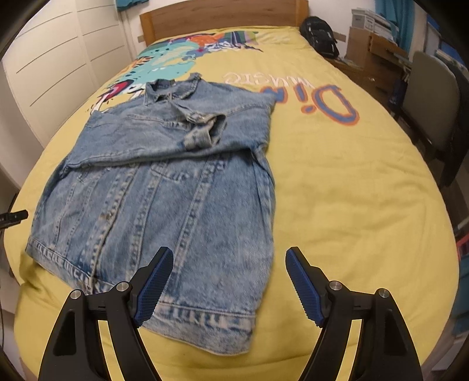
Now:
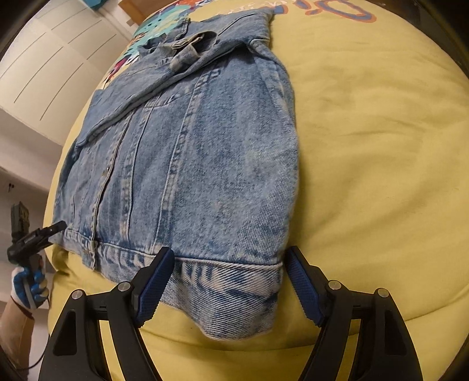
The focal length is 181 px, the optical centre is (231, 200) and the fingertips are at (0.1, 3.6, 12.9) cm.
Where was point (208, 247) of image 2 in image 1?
[212, 303]
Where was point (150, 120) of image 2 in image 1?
[160, 189]
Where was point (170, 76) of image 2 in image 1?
[182, 151]
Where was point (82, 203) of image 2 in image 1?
[73, 233]
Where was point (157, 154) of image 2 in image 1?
[166, 224]
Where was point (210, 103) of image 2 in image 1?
[214, 196]
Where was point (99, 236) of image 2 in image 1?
[98, 274]
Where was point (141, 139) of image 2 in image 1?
[152, 206]
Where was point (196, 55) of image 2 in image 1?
[210, 142]
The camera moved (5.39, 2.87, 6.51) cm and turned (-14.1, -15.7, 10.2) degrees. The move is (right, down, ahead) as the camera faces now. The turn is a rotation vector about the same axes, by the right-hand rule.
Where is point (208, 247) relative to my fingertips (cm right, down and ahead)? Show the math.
Match in image 1: (212, 303)
Lens distortion: large, but it has little effect on this depth
Corrected for the turn = (212, 303) rotated by (14.1, 15.7, -10.2) degrees = (275, 249)
Parallax in x = 275 - 208 = 67 px
Pixels from centre = 275 - 231 = 44 px
Depth = (focal length · move right - pixels from centre · move ahead) / parallax = (181 · 5.39 - 44 · 6.51) / 67 = (975.59 - 286.44) / 67 = 689.15 / 67 = 10.3 cm
Right of the camera = (x - centre x) · depth / focal length = (208 - 231) · 10.3 / 181 = -1.3 cm
Down from the camera = (y - centre y) · depth / focal length = (247 - 200) · 10.3 / 181 = 2.7 cm
From the fingertips = (right, down, depth) - fingertips = (-1.3, 2.7, 10.3) - (0.1, 3.6, 12.9) = (-1.4, -0.9, -2.6) cm
Would closing now pinch that exact spot? maybe
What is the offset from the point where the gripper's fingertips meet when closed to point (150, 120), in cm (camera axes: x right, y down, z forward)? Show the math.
Match in image 1: (160, 189)
Lens distortion: too large to triangulate
Depth ≈ 17.8 cm
Right of the camera ≈ -9.3 cm
Down from the camera ≈ -9.2 cm
From the fingertips = (right, down, depth) - fingertips = (-9.3, -9.2, 17.8) - (0.1, 3.6, 12.9) = (-9.4, -12.8, 4.9) cm
Would closing now pinch that exact spot? no
